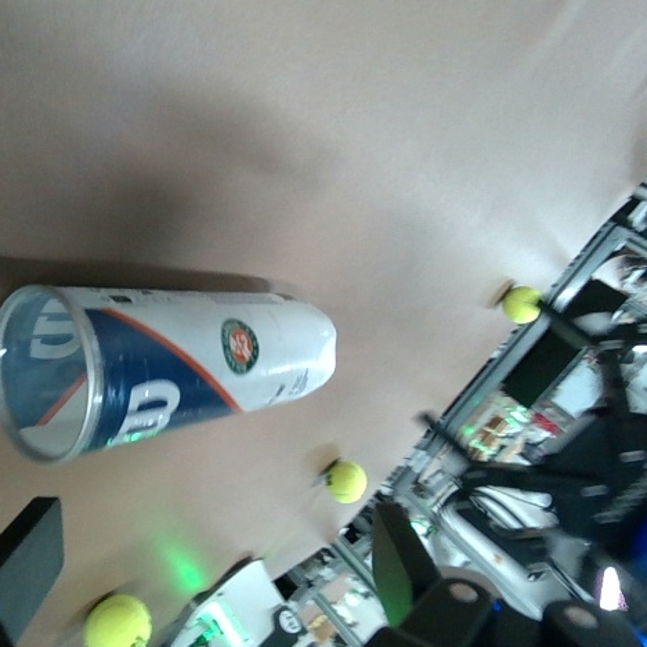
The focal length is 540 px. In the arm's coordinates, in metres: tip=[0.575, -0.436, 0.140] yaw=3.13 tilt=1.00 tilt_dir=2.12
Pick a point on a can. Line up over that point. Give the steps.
Can: at (96, 368)
Spot straight below the gripper: (83, 367)
Error right in the image ~ 0.004 m
Error up in the image ~ -0.001 m
Image right, in the arm's axes = (cos(yaw), sin(yaw)) = (cos(3.13), sin(3.13)) = (-1.000, 0.012)
Image up, in the arm's axes = (-sin(yaw), cos(yaw)) = (-0.012, -1.000)
Move = error right * image right + error up * image up = 0.004 * (-1.000, 0.012) + (-0.001) * (-0.012, -1.000) = (-0.004, 0.001) m
New position = tip + move = (0.575, -0.436) + (-0.004, 0.001) = (0.571, -0.435) m
Distance to move = sqrt((-0.004)**2 + 0.001**2) = 0.004 m
Lined up before the move (within 0.02 m)? 0.004 < 0.02, so yes
